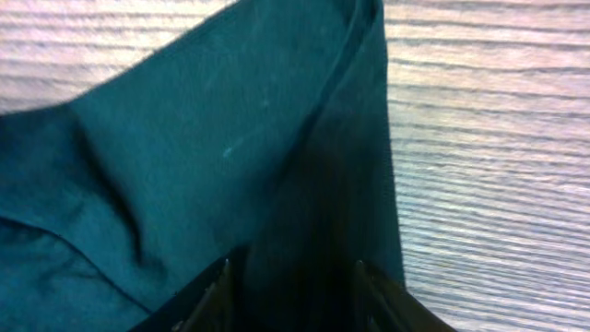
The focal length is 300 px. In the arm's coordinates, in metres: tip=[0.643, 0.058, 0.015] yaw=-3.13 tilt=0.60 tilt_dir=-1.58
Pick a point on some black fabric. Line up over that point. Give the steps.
Black fabric: pixel (218, 153)
Going straight down, the gripper lands at: (291, 270)
Error right in the image ≈ -0.028 m
Error up in the image ≈ 0.041 m
Image right, in the arm's axes = (cos(yaw), sin(yaw)) = (cos(-3.13), sin(-3.13)) = (-1.000, -0.012)
Image up, in the arm's axes = (-sin(yaw), cos(yaw)) = (0.012, -1.000)
Move = error right × image right + error up × image up = -0.028 × (-1.000, -0.012) + 0.041 × (0.012, -1.000) = (0.028, -0.041) m
Target = tip + move = (0.643, 0.058) + (0.028, -0.041) = (0.671, 0.017) m
Distance to move = √(0.028² + (-0.041)²) = 0.050 m
Lined up already (within 0.02 m)? 0.050 ≥ 0.02, so no
